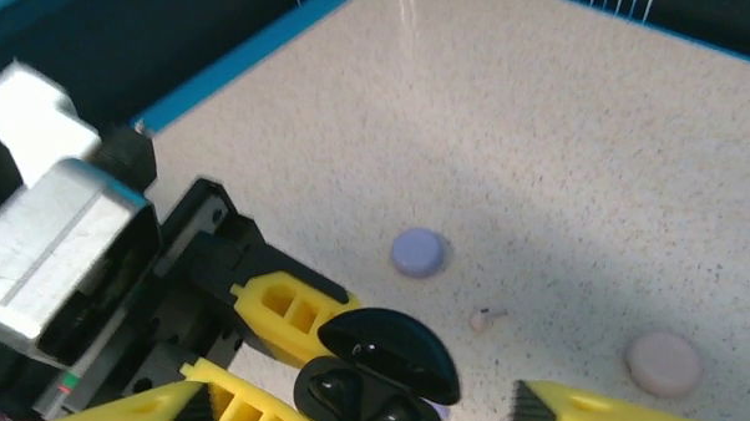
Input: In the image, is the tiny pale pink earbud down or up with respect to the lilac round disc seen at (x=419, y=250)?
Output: down
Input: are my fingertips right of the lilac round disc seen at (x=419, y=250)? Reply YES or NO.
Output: NO
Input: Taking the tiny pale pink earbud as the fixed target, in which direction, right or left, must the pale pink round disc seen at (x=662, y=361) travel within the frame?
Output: left
